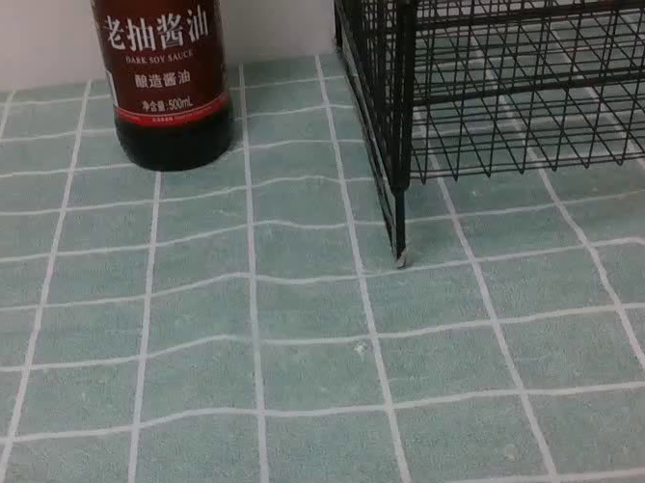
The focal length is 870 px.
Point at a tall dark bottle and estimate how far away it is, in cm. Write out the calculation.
Location: (160, 35)
Edges: (111, 88), (225, 74)
Apparent span = √((225 - 111)² + (88 - 74)²) = 115 px
True span ≈ 6.0 cm
Depth = focal length · true span / apparent span = 870 · 6.0 / 115 = 45.4 cm
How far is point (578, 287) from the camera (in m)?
0.37
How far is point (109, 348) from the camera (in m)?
0.37
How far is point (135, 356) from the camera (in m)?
0.36
